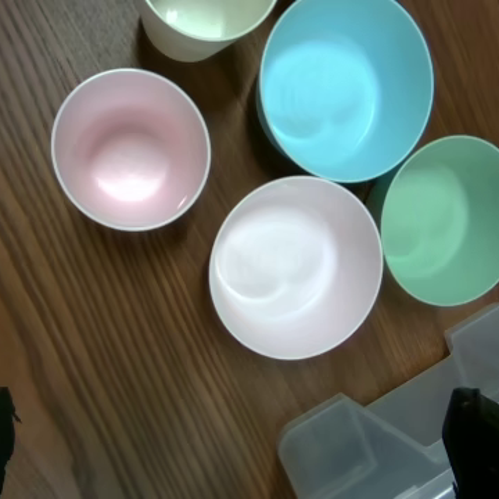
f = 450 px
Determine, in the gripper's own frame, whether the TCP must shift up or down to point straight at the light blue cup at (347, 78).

Up.

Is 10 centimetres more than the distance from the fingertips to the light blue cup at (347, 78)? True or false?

False.

